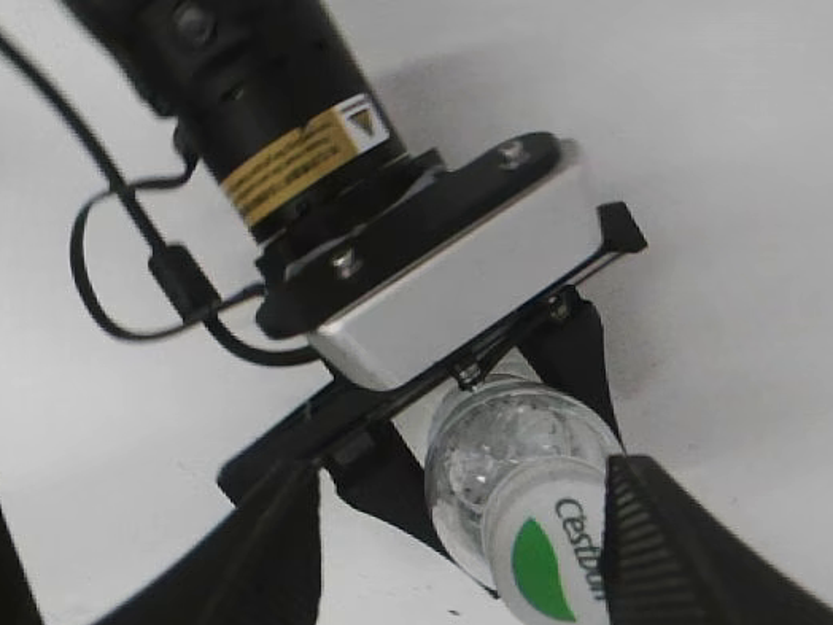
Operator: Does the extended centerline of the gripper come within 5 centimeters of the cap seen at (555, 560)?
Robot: yes
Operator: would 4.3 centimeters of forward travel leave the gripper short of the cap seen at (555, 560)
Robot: no
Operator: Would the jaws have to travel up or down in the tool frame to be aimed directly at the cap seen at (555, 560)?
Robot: down
